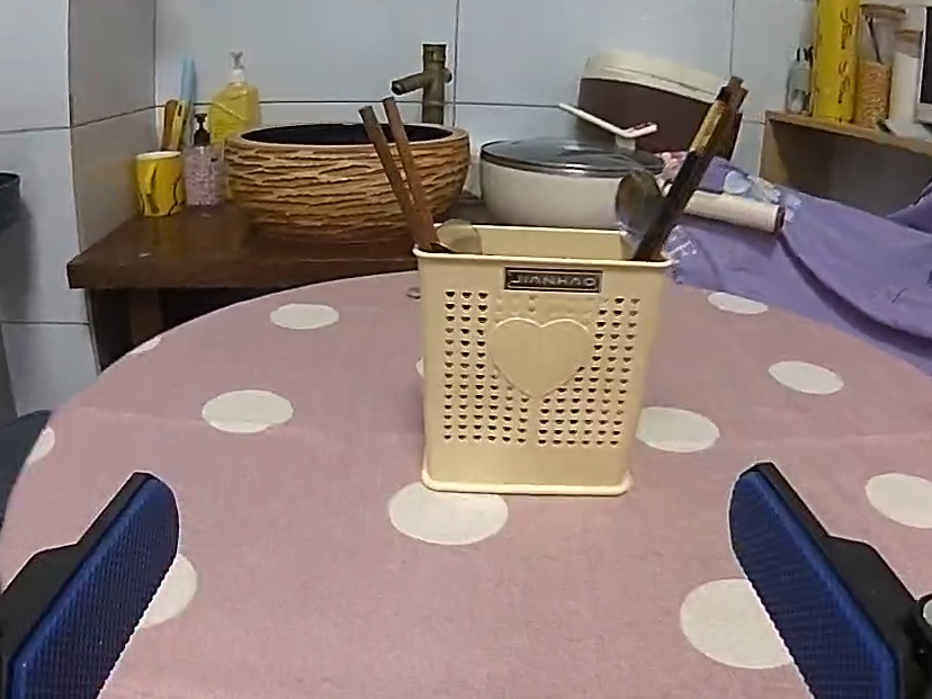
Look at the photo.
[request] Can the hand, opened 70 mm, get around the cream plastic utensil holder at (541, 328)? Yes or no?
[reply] No.
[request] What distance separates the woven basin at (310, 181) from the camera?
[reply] 91.8 cm.
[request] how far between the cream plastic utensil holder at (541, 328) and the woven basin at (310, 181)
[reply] 60.5 cm.
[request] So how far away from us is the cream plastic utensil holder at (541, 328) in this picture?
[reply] 38.7 cm.
